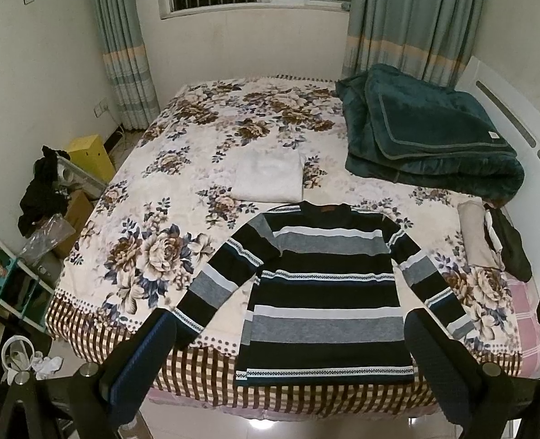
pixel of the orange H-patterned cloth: Not found.
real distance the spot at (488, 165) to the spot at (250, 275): 103 cm.
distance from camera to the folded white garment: 101 cm.
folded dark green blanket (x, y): (427, 134)
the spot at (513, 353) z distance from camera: 56 cm.
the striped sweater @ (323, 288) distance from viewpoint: 76 cm.
